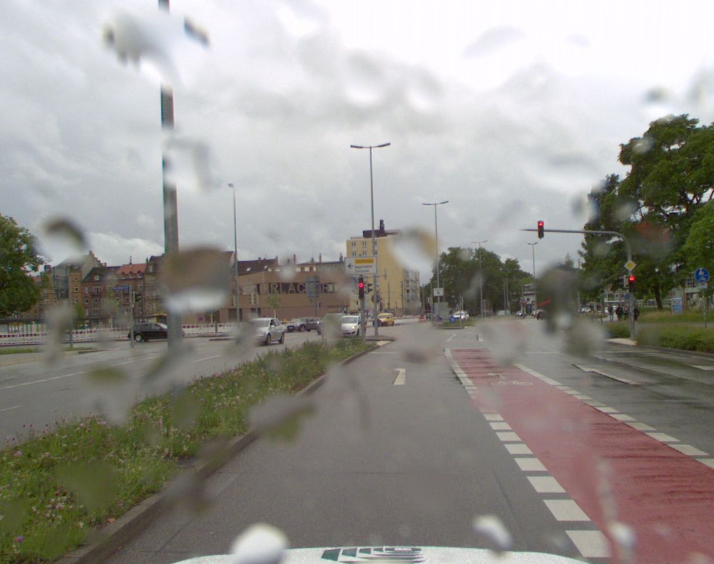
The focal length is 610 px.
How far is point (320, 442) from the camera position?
7.22 metres

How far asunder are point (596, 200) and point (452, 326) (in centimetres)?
2076

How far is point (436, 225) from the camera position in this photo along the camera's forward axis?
2365 inches

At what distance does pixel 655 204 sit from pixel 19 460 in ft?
219

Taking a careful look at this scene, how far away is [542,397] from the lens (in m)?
10.7

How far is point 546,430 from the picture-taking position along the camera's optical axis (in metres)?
7.69

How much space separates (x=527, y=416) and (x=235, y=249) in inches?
1757

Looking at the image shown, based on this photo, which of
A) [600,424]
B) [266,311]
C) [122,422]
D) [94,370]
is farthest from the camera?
[266,311]

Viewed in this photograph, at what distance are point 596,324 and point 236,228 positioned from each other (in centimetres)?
2955

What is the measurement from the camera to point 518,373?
49.5 ft

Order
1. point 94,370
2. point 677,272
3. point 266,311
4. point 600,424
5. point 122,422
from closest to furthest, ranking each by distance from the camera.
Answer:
point 122,422 < point 600,424 < point 94,370 < point 677,272 < point 266,311

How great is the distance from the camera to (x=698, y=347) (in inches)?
809

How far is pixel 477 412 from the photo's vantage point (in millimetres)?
9301

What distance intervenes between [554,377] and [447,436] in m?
7.55

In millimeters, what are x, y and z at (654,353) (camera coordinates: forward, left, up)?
(20640, -10188, -2448)

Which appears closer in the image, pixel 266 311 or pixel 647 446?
pixel 647 446

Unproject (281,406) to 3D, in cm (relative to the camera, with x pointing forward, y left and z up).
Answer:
(948, 118, -193)

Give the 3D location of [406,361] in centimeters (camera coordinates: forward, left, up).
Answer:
(1895, -156, -247)

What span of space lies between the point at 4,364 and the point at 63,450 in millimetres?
19446

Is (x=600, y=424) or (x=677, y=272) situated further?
(x=677, y=272)

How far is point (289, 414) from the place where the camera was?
9334 millimetres

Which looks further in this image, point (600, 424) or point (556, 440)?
point (600, 424)

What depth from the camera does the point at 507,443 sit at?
688 cm
